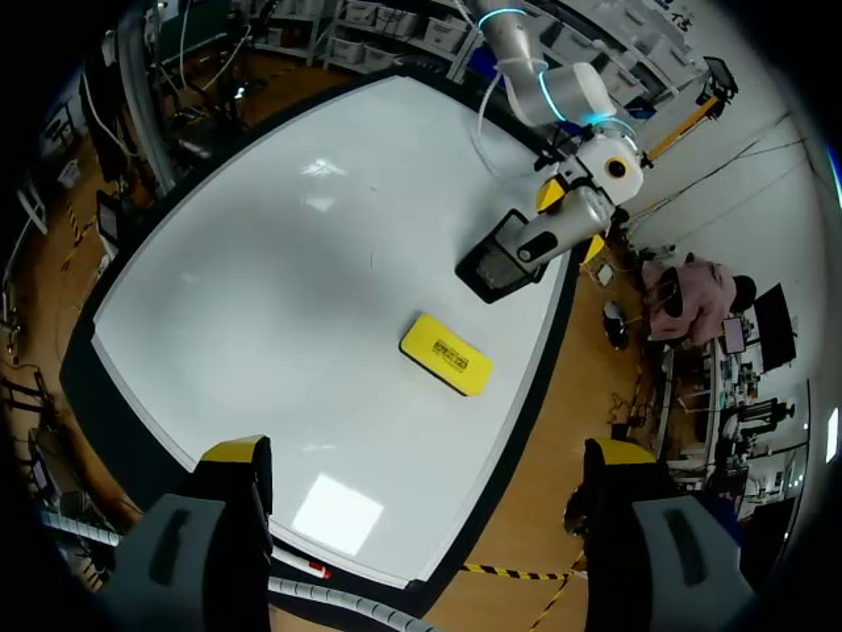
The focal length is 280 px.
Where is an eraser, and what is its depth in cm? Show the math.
Pixel: (447, 353)
Edges: (408, 328), (486, 383)
Apparent size = sqrt((486 - 408)**2 + (383 - 328)**2) = 95 px
True size ~ 11.3 cm
Depth = focal length * true size / apparent size = 280 * 11.3 / 95 = 33.3 cm
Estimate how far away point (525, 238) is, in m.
0.283
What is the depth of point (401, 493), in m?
0.273
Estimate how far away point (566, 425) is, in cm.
131.9
